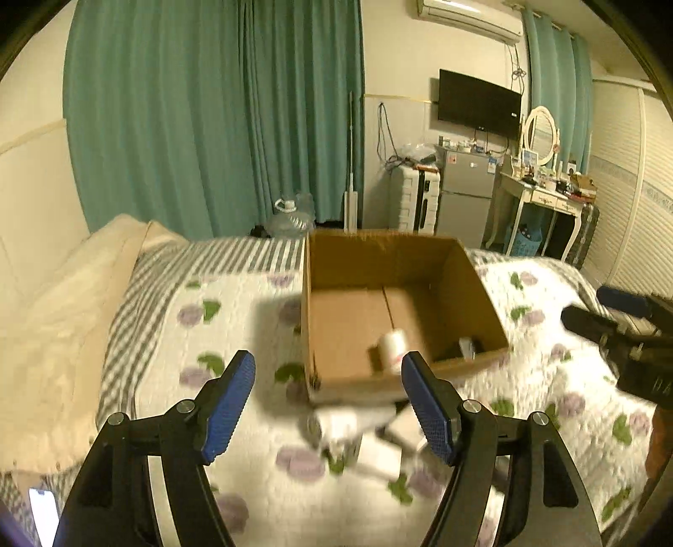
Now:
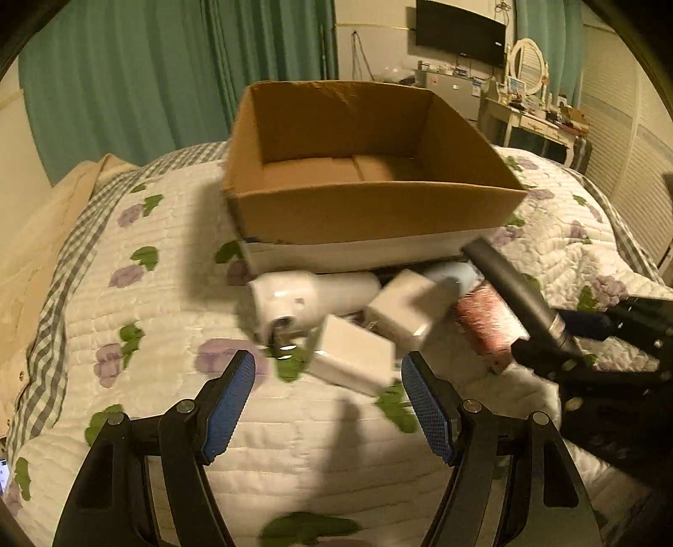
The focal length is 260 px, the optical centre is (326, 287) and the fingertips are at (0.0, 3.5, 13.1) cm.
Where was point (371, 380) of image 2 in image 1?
[386, 474]
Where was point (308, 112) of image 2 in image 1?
[353, 257]
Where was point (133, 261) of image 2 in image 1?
[200, 363]
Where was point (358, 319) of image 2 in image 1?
[380, 432]
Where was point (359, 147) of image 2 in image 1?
[389, 280]
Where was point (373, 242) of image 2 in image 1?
[395, 385]
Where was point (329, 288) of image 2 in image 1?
[364, 416]
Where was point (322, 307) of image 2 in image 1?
[359, 429]
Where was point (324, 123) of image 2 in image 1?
[364, 265]
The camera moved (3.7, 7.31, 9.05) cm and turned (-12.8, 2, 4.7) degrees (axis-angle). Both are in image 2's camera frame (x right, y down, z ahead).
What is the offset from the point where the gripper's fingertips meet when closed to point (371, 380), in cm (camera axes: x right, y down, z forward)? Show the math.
In image 1: (386, 474)
Lens distortion: too large to triangulate
Depth by eye ≈ 14.8 cm
Right of the camera ≈ 2.8 cm
Down from the camera ≈ 5.6 cm
From the fingertips = (right, down, depth) − fingertips = (2.8, 5.6, 14.8) − (0.0, 3.5, 13.1) = (2.8, 2.1, 1.7) cm
If I closed now, would that point be between the fingertips? no
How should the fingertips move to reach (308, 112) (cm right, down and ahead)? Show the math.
In image 1: (353, 257)
Lens distortion: too large to triangulate
Depth by eye ≈ 23.6 cm
Right of the camera ≈ -1.9 cm
Down from the camera ≈ -19.1 cm
From the fingertips = (right, down, depth) − fingertips = (-1.9, -19.1, 23.6) − (0.0, 3.5, 13.1) = (-1.9, -22.6, 10.5) cm
If I closed now, would that point be between the fingertips? no
